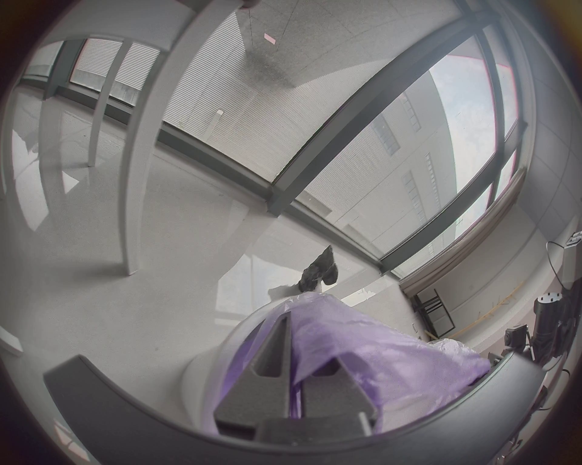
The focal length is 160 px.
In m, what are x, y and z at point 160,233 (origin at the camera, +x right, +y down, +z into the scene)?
(-0.320, 0.002, 0.312)

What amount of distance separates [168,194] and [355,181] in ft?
2.91

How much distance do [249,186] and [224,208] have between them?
0.723 feet

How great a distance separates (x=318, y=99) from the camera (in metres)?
0.54

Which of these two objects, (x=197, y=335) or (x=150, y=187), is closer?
(x=197, y=335)

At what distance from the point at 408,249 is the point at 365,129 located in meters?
1.29

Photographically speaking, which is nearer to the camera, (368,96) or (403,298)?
(368,96)

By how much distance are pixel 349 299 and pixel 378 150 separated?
2.631 feet

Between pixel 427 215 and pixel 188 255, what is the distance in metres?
1.77

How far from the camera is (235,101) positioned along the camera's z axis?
0.49 metres

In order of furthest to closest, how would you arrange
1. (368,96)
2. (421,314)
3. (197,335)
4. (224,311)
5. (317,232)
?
(421,314)
(317,232)
(368,96)
(224,311)
(197,335)

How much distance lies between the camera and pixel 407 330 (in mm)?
1063

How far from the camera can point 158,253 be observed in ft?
0.93

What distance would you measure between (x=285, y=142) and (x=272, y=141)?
60mm

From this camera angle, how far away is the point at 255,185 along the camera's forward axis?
28.03 inches

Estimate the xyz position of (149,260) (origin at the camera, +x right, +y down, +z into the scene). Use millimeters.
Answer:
(-304, 58, 261)

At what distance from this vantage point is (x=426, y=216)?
120.1 cm

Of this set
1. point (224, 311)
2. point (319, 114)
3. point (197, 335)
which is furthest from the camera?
point (319, 114)

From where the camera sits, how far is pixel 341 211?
984mm

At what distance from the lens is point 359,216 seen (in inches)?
41.07

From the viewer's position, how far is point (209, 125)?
53.2 centimetres

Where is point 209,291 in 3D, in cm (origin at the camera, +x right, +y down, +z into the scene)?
(-19.0, 13.4, 32.3)
